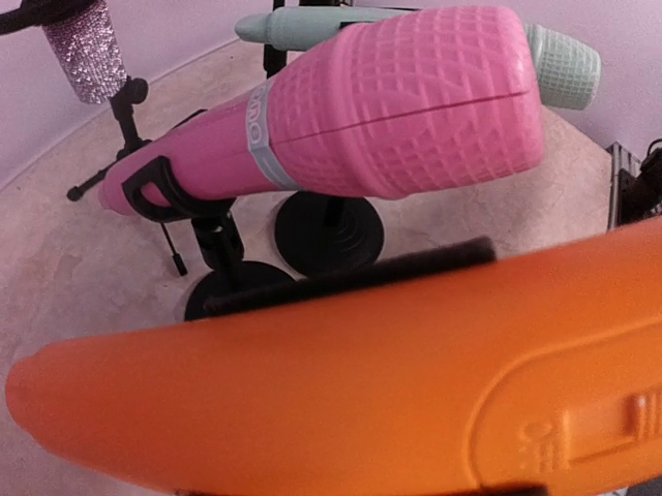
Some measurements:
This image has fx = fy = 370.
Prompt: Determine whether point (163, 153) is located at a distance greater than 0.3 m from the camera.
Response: nope

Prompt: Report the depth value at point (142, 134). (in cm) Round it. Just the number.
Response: 42

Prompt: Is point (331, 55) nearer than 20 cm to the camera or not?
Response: yep

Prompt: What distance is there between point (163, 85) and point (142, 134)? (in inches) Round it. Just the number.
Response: 5

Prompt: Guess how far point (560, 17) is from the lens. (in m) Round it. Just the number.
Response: 0.53

